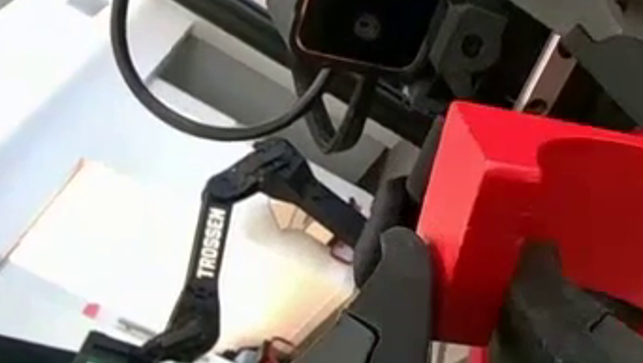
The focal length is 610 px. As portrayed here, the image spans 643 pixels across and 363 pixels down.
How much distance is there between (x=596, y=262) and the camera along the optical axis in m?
0.111

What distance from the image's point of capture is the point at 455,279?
0.299 feet

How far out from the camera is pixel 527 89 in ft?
0.568

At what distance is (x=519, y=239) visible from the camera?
0.288ft

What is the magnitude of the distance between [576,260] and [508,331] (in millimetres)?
45

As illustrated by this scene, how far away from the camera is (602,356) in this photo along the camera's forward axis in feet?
0.202

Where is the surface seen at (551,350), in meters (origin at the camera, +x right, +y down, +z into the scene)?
(0.025, 0.018, 0.064)

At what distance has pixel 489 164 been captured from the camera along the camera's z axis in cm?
8.6

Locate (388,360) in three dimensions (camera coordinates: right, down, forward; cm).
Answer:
(0.7, 1.9, 6.4)

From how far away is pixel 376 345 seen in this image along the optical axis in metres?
0.068

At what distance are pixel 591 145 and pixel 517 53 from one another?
7.9 cm

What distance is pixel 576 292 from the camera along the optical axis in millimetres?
78

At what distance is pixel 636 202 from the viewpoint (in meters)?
0.109

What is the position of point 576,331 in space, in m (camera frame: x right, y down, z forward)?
(0.029, 0.017, 0.068)

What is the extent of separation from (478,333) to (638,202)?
4.4cm

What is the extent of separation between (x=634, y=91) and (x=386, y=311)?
0.083m

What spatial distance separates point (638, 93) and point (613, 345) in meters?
0.078
